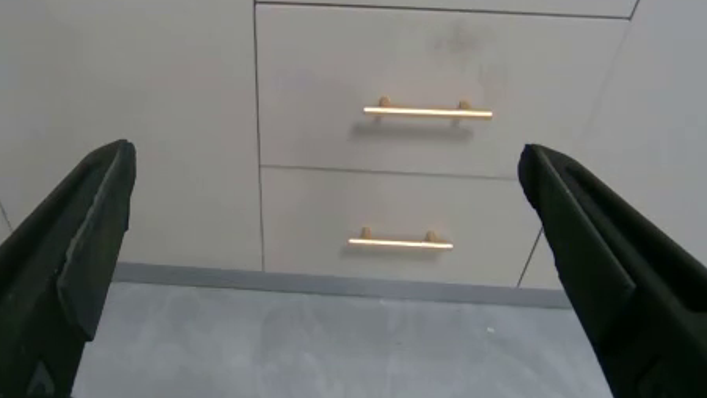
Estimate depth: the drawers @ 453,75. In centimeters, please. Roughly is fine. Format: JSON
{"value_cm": 62}
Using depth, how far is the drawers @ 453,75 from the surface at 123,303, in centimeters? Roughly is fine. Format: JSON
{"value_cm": 69}
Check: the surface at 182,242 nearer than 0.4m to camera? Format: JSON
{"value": false}
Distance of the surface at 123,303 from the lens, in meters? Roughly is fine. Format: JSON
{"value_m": 0.89}
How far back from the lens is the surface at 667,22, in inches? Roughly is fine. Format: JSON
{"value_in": 23}
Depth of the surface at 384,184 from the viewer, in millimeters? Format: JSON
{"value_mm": 725}
